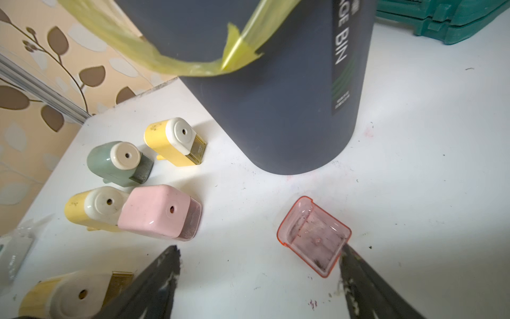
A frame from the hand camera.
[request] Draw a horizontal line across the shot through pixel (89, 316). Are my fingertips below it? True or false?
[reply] False
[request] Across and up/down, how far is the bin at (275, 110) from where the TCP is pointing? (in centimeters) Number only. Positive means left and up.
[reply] (-1.3, 5.1)
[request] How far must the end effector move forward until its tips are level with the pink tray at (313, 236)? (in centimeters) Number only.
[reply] 8.6
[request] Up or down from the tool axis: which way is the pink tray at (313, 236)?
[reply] down
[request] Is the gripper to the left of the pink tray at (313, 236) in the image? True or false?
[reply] True
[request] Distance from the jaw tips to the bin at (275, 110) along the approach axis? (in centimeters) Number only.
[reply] 9.4
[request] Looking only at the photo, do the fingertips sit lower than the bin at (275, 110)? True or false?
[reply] True
